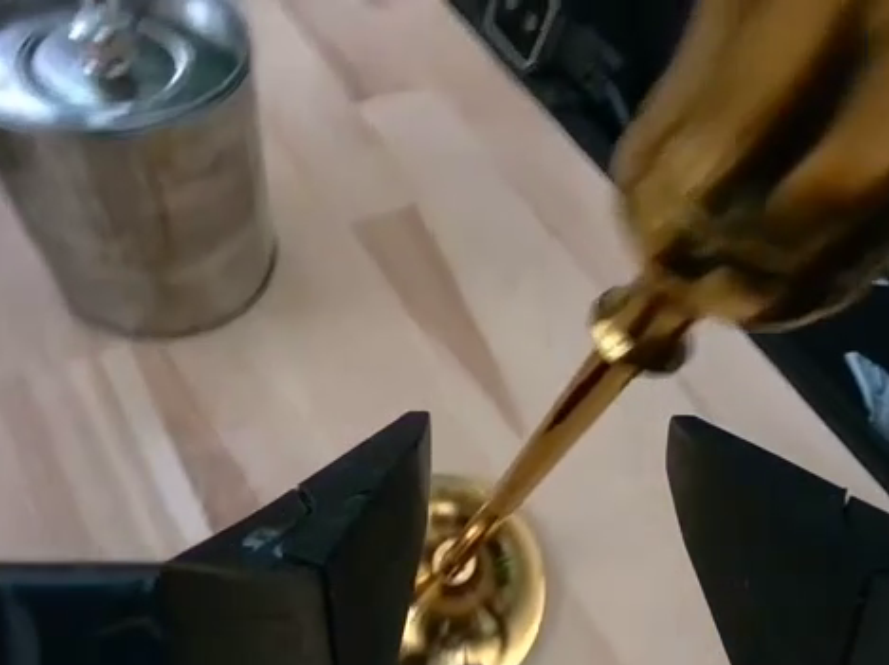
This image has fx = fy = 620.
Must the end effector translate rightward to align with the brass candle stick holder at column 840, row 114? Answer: yes
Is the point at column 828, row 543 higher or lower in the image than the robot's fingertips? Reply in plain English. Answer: In the image, the point at column 828, row 543 appears lower than the robot's fingertips.
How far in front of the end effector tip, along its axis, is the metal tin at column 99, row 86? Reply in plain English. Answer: 2.9 inches more.
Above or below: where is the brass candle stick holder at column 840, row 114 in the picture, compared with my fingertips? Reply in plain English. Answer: The brass candle stick holder at column 840, row 114 appears above the fingertips in the picture.
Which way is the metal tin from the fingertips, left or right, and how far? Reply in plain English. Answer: Close to 4.4 inches left.
